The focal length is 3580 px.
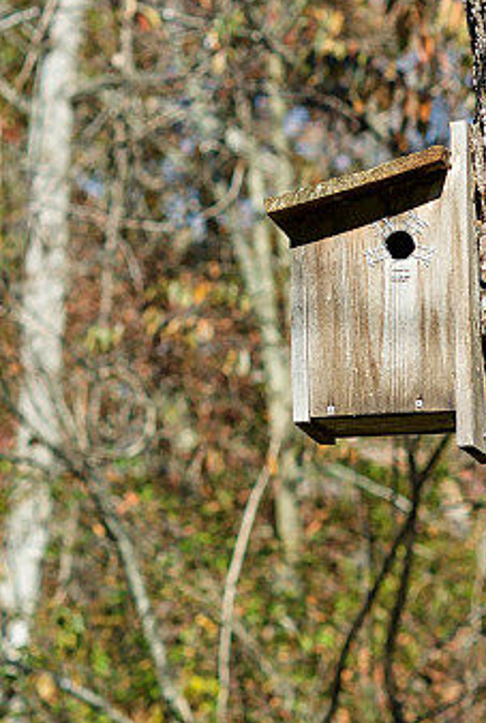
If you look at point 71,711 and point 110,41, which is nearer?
point 71,711

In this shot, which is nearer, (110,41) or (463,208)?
(463,208)

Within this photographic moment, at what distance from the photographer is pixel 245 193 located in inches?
716

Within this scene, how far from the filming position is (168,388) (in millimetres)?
16303

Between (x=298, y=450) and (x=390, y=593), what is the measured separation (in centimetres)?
116

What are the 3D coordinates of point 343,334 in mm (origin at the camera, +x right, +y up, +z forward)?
(159, 42, 5655)

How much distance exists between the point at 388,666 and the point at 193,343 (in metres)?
6.80

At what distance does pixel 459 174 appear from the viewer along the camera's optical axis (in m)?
5.33

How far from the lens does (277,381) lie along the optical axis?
17.4m

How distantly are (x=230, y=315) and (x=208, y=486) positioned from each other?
2.90ft

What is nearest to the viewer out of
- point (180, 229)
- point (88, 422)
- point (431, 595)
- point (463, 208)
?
point (463, 208)

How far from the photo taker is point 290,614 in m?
14.0

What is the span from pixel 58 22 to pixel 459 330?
11.9 metres

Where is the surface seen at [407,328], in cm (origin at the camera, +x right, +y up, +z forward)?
(25, 5, 546)

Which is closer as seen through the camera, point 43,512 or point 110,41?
point 43,512

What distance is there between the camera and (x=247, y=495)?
16.7 m

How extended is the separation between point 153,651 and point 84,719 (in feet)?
7.94

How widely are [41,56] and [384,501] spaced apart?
2850mm

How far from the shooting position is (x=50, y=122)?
54.7 feet

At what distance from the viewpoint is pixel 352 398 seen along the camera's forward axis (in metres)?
5.56

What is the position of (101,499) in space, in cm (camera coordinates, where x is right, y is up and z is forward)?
(-44, -43, 1115)

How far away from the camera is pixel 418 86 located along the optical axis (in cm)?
1088

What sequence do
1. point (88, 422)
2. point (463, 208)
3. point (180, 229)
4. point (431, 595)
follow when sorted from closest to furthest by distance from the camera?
point (463, 208)
point (88, 422)
point (431, 595)
point (180, 229)
